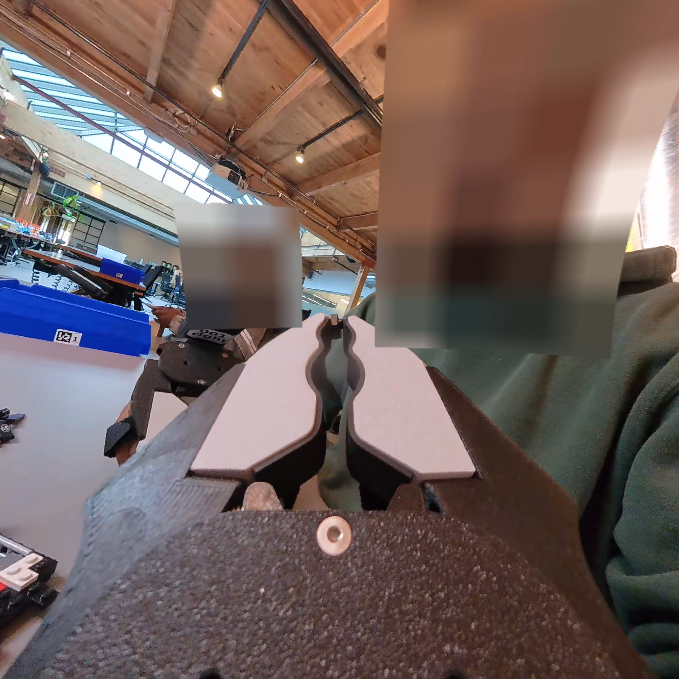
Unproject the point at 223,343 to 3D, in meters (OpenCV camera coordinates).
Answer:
(-0.118, 0.004, 0.288)

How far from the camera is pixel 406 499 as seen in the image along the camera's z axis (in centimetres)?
5.7

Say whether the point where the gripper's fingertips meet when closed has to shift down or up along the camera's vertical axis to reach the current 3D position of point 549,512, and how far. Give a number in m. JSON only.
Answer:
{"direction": "down", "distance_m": 0.044}

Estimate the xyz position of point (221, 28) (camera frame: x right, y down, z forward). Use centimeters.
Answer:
(-117.3, -308.5, 282.6)

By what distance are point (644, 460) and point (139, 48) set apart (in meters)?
5.47

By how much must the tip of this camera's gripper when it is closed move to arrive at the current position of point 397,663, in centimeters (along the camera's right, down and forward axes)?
(0.9, 5.1, -10.7)

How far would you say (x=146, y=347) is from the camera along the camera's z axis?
69.9cm

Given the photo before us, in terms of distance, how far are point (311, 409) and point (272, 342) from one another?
3.7 centimetres

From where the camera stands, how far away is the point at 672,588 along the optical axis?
0.538 ft

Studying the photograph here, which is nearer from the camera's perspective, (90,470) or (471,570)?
(471,570)

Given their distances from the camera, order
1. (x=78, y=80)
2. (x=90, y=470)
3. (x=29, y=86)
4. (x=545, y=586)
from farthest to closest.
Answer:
(x=29, y=86)
(x=78, y=80)
(x=90, y=470)
(x=545, y=586)

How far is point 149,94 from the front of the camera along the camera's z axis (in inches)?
152.00

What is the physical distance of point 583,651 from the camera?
38mm

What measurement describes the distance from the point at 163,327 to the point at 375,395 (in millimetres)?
1259

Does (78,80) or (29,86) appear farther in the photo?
(29,86)

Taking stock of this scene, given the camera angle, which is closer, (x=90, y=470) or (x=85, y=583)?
(x=85, y=583)

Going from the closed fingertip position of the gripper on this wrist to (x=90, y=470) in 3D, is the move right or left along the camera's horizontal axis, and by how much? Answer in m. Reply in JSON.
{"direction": "left", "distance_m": 0.226}

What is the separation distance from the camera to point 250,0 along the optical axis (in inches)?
97.95

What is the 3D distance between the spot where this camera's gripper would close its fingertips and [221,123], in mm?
5472

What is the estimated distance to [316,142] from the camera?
12.972 ft

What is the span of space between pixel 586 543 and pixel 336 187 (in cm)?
525.4

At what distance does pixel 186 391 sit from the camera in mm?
254

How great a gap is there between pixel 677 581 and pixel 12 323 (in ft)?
3.10

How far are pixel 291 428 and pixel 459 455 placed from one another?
1.62 inches

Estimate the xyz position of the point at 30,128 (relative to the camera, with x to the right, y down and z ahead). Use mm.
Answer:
(-5048, -3447, 4655)

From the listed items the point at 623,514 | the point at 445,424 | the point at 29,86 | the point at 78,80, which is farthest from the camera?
the point at 29,86

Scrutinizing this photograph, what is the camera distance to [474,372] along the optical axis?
291mm
